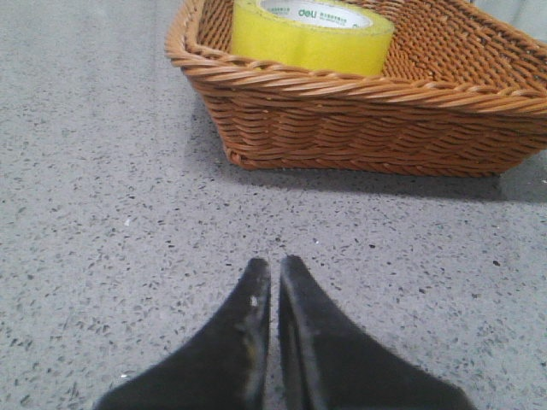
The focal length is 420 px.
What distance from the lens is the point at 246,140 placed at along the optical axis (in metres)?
0.216

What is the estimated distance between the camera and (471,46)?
338mm

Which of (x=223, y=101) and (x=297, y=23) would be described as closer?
(x=223, y=101)

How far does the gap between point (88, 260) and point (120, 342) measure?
0.135 feet

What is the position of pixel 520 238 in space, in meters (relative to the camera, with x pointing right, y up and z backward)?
(0.125, -0.026, -0.216)

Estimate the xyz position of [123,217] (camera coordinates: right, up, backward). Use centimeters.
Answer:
(-6.8, -1.3, -19.2)

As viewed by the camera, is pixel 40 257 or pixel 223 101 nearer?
pixel 40 257

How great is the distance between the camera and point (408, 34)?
17.10 inches

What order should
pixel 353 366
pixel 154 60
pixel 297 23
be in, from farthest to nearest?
pixel 154 60 → pixel 297 23 → pixel 353 366

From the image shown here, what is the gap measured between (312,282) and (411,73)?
1.061 feet

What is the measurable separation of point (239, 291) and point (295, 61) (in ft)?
0.639

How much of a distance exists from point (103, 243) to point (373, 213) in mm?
129

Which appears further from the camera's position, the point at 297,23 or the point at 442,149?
the point at 297,23

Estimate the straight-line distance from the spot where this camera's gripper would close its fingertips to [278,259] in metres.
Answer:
0.067

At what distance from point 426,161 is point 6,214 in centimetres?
21.0

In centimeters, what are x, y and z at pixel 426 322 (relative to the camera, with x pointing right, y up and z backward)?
(6.0, -5.2, -16.5)

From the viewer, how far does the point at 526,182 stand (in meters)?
0.263

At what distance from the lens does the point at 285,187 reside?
0.226 metres

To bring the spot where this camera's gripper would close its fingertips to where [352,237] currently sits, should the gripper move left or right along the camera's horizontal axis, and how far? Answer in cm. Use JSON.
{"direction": "right", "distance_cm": 3.8}

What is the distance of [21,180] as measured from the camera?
0.670 ft

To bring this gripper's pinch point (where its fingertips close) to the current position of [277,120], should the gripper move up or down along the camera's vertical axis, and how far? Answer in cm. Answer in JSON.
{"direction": "up", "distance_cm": 6.5}

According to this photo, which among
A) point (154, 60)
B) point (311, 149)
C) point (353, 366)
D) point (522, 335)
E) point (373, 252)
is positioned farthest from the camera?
point (154, 60)

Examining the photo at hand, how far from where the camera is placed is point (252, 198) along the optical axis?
21.5 cm

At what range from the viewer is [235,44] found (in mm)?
286

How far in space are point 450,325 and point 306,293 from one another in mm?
102

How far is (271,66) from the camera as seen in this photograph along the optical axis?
18.2 cm

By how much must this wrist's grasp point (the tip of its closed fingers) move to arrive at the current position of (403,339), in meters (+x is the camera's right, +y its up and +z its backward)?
(0.049, -0.023, -0.041)
